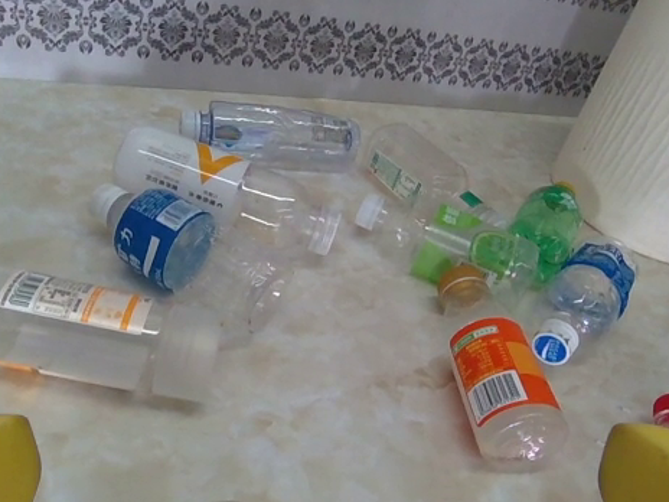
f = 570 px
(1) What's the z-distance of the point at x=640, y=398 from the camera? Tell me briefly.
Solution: The scene depth at the point at x=640, y=398 is 0.48 m.
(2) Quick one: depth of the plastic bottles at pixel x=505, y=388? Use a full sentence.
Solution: The scene depth at the plastic bottles at pixel x=505, y=388 is 0.37 m.
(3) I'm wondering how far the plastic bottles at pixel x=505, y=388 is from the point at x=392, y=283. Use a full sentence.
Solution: The point at x=392, y=283 and the plastic bottles at pixel x=505, y=388 are 0.16 m apart.
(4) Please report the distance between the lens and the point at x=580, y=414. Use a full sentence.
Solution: From the viewpoint of this photo, the point at x=580, y=414 is 0.45 m away.
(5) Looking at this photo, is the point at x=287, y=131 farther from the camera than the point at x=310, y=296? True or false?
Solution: True.
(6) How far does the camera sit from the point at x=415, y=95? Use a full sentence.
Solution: Seen from the camera, the point at x=415, y=95 lies at a depth of 0.79 m.
